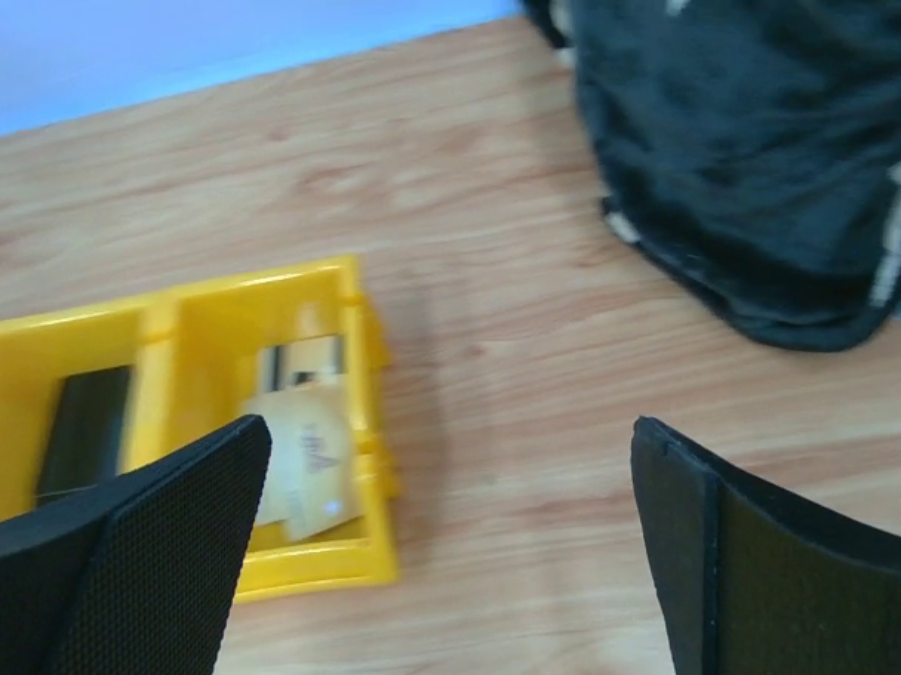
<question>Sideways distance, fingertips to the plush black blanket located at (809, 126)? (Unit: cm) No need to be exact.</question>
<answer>right: 15 cm</answer>
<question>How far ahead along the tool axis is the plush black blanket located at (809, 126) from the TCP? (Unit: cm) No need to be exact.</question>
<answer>17 cm</answer>
